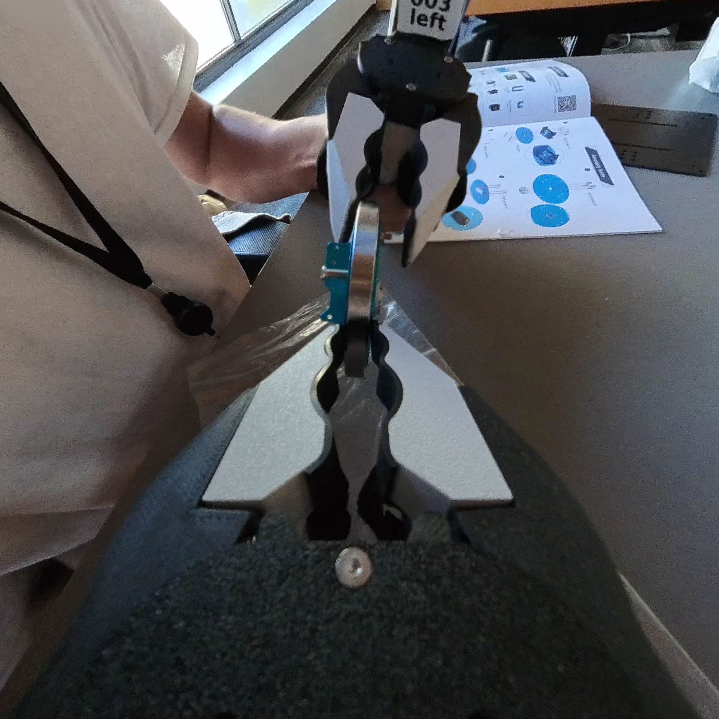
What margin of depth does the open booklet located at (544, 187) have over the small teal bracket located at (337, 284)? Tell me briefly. Just about 7.0 inches.
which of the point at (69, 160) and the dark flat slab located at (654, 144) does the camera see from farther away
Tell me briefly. Farther: the dark flat slab located at (654, 144)
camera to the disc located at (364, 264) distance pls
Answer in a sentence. It's roughly 4.9 inches from the lens.
